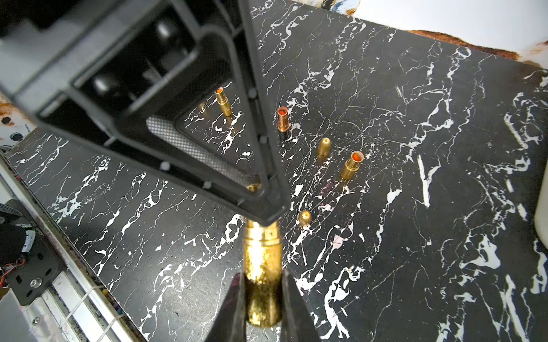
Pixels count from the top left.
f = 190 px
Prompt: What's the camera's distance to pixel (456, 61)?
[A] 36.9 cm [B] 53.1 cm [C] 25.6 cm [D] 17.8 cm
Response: A

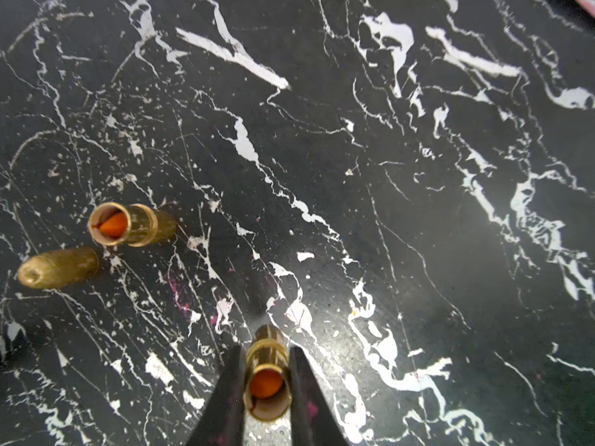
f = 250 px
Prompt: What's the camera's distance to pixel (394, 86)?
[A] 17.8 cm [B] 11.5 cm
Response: A

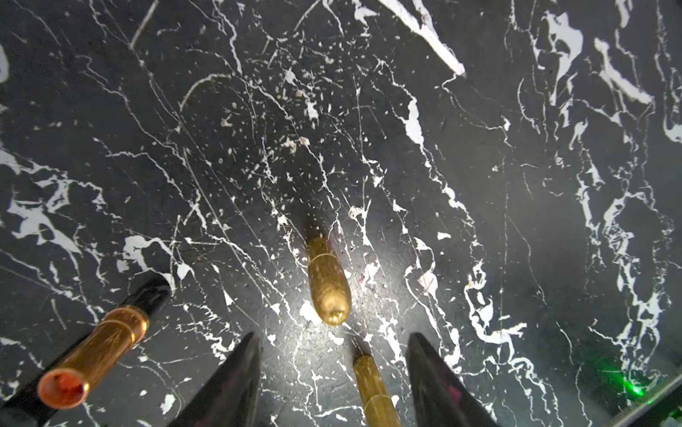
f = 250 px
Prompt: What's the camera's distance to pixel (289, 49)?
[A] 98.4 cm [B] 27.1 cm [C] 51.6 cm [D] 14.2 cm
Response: D

